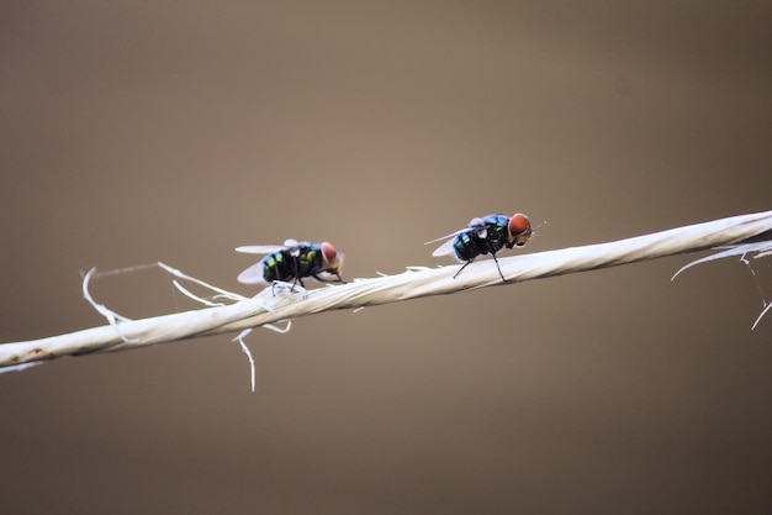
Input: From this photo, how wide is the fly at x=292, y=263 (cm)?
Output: ~0.5 cm
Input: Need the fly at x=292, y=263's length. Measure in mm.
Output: ~10 mm
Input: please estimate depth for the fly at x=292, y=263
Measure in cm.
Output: ~8.7 cm
